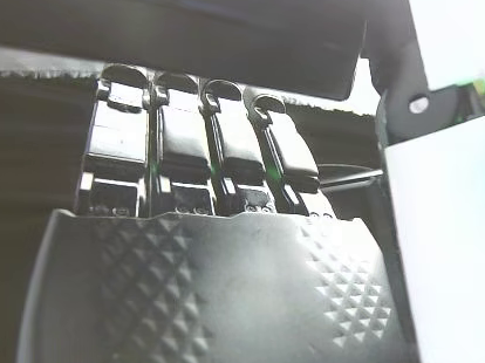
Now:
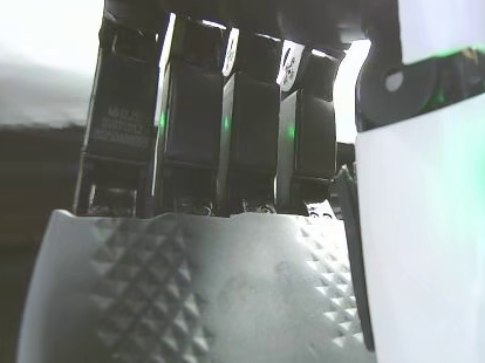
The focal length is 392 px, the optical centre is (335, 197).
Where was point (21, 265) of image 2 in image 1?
[9, 224]
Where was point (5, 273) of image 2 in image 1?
out of view
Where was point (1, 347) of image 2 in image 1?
out of view
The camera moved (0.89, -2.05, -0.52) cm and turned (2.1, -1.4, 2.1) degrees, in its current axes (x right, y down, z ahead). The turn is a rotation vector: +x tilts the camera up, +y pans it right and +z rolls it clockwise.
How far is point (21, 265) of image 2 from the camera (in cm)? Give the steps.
In image 1: (9, 224)
Lens distortion: too large to triangulate
Depth by eye ≈ 47.9 cm
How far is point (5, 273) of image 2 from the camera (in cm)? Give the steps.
In image 1: out of view, so can't triangulate
Depth by eye ≈ 46.6 cm
